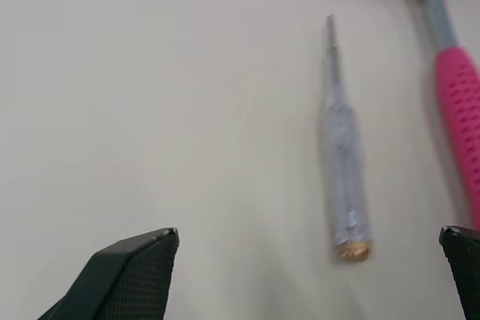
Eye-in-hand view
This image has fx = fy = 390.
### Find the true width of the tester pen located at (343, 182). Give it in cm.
1.8

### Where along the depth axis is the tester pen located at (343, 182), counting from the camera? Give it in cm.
15.5

